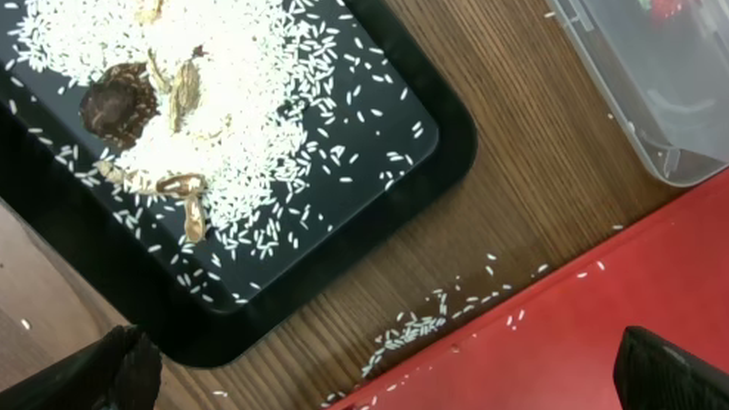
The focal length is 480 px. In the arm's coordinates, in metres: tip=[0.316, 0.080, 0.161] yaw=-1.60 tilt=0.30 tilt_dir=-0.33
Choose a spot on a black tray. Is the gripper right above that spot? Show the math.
Black tray: pixel (204, 334)
Spot straight below the gripper: (357, 190)
Error right in the picture ≈ -0.083 m
Error up in the picture ≈ -0.075 m
Picture right, in the arm's axes = (cos(yaw), sin(yaw)) = (cos(-1.60), sin(-1.60)) = (-0.029, -1.000)
Picture up, in the arm's axes = (-sin(yaw), cos(yaw)) = (1.000, -0.029)
Move = error right × picture right + error up × picture up = -0.083 × (-0.029, -1.000) + (-0.075) × (1.000, -0.029) = (-0.073, 0.085) m
Goal = tip + move = (0.316, 0.080) + (-0.073, 0.085) = (0.243, 0.165) m
Distance to move = √((-0.073)² + 0.085²) = 0.112 m
Lined up (within 0.02 m)? 0.112 ≥ 0.02, so no
